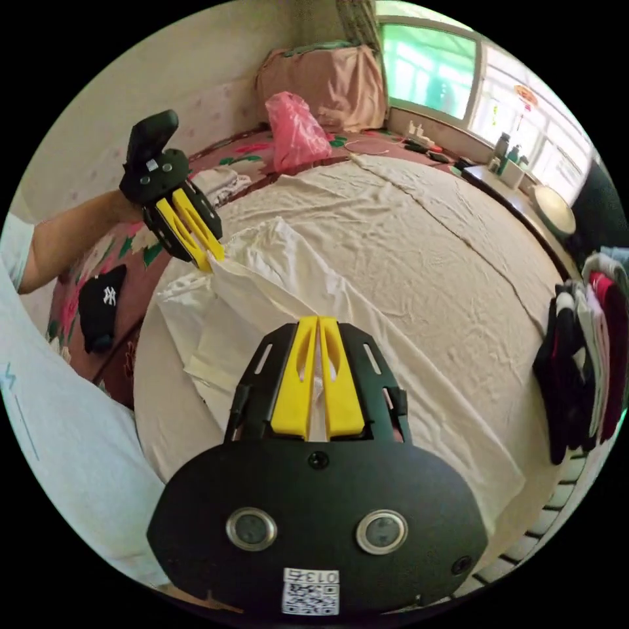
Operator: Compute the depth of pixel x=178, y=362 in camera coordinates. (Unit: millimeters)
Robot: 228mm
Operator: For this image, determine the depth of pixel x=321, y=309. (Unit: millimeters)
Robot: 248mm
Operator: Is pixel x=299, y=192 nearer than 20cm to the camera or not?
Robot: no
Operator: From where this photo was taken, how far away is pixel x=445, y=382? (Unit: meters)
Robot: 0.197m
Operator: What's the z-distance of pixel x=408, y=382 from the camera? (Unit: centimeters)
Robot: 20.3cm
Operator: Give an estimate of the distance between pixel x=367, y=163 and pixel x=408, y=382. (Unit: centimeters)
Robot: 58.0cm
